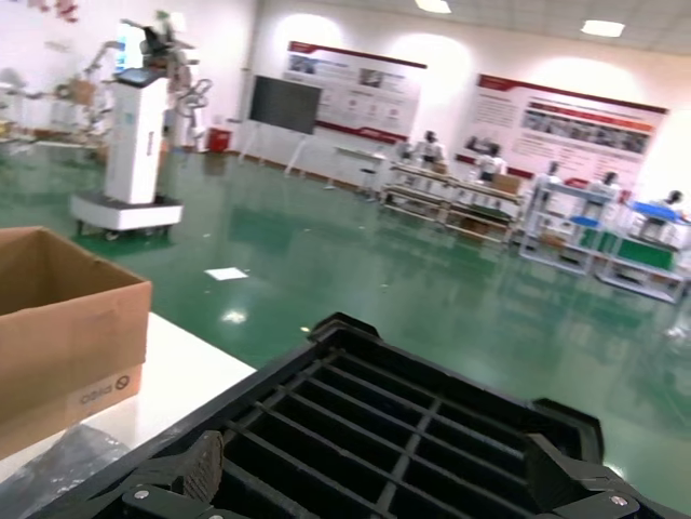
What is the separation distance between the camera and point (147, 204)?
121.79 inches

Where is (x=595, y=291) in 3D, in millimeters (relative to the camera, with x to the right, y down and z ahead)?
(2916, 342, 4945)

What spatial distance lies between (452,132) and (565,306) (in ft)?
10.865

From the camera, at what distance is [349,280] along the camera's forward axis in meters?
3.355

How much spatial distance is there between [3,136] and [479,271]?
5.409 metres

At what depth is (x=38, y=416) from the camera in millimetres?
452

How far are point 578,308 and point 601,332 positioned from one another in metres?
0.510

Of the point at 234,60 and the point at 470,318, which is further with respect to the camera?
the point at 234,60

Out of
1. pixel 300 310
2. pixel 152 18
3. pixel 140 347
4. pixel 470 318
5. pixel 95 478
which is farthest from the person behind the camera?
pixel 152 18

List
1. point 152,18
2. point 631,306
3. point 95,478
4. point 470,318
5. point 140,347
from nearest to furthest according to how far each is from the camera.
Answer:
point 95,478
point 140,347
point 470,318
point 631,306
point 152,18

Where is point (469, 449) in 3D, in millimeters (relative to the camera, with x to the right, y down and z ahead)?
(127, 196, 441)

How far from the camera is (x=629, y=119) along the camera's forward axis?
5456 mm

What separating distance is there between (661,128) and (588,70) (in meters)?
1.180

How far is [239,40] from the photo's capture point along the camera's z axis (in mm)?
7021

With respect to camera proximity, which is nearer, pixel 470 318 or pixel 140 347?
pixel 140 347

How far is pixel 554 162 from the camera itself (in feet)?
19.180

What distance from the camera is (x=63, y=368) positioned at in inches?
18.01

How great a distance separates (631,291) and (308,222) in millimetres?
4186

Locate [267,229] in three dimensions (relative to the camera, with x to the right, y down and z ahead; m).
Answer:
(-0.787, -0.318, 4.141)

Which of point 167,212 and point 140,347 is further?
point 167,212

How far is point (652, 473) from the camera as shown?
1.975m

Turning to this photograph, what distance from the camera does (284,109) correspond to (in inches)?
269.24

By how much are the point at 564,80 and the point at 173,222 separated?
539.6 cm
